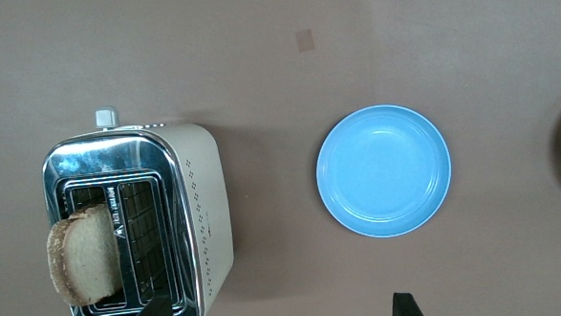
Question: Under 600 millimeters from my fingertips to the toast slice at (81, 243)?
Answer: yes

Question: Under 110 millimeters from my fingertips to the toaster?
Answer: no

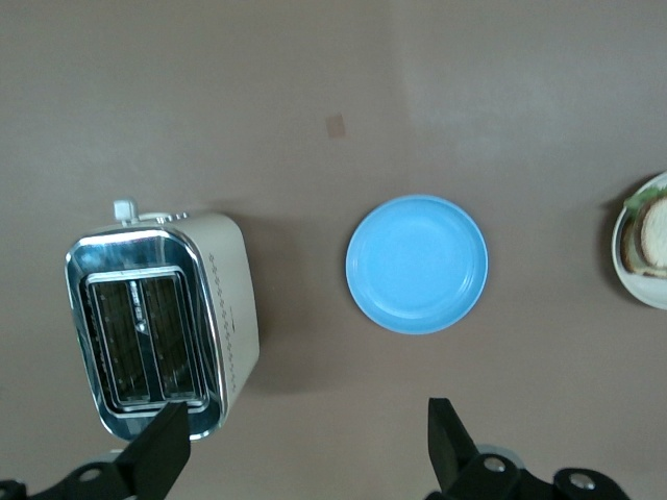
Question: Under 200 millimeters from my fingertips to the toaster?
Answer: no

